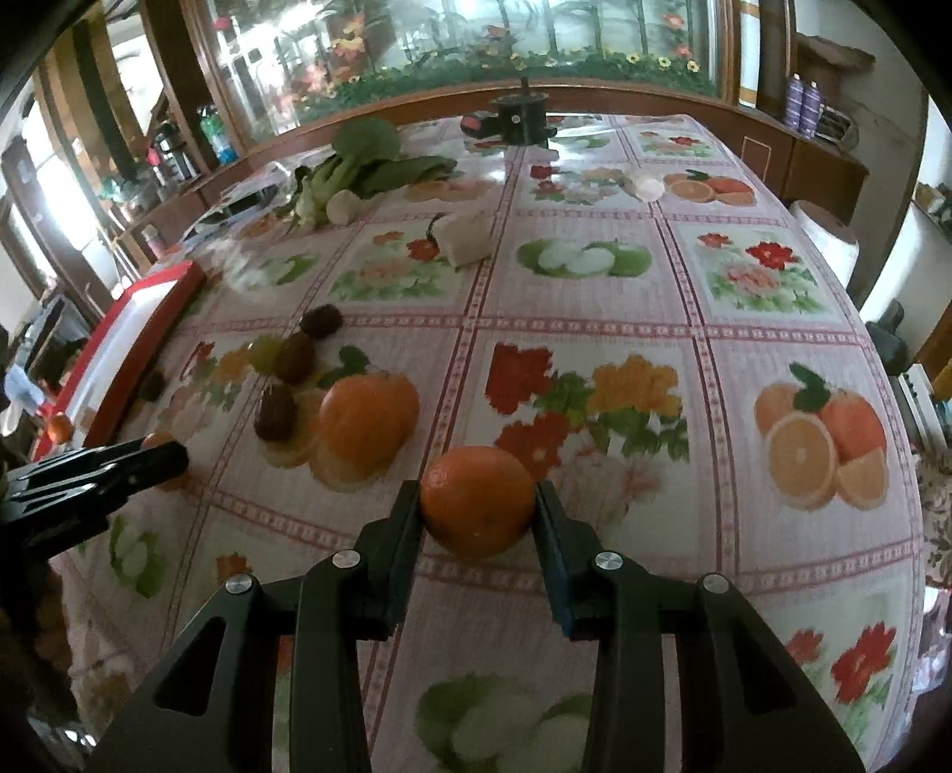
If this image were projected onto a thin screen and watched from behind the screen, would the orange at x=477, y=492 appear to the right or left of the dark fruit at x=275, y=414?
left

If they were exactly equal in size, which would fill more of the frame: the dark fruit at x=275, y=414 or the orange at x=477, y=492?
the orange

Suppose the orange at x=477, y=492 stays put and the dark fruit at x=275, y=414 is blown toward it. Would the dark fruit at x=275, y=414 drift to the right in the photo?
yes

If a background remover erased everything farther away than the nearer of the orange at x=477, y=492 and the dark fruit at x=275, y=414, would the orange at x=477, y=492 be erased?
no

